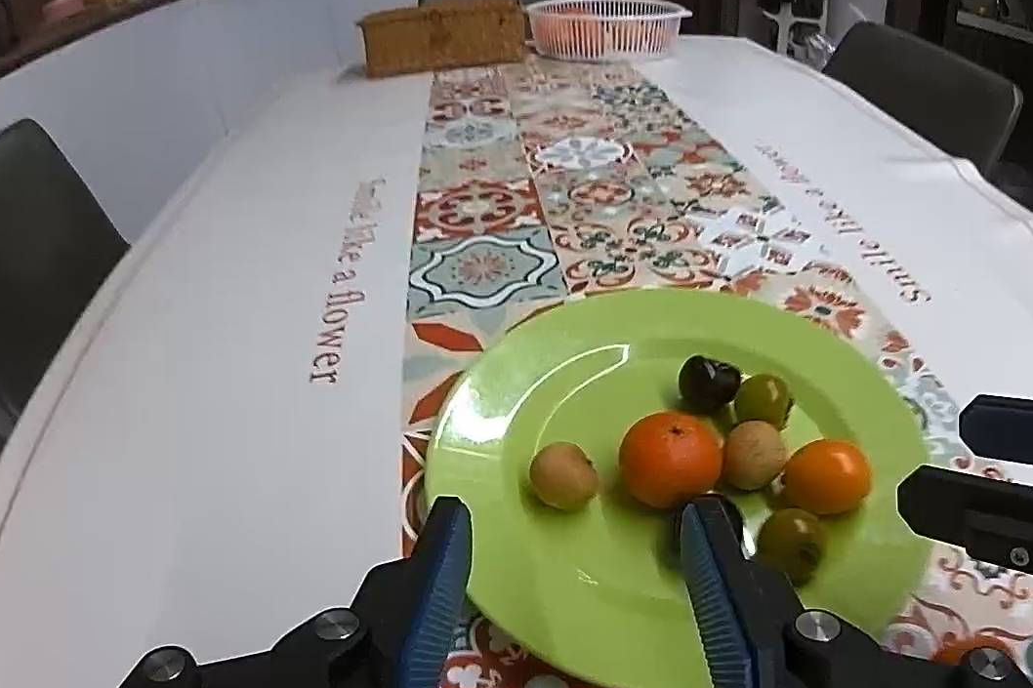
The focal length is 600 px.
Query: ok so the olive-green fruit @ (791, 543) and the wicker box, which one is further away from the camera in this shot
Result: Checking the olive-green fruit @ (791, 543) against the wicker box, the farther from the camera turns out to be the wicker box.
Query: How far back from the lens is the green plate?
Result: From the viewpoint of this photo, the green plate is 19.7cm away.
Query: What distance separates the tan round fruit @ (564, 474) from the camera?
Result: The tan round fruit @ (564, 474) has a depth from the camera of 22.8cm.
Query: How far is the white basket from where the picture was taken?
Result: The white basket sits 82.1cm from the camera.
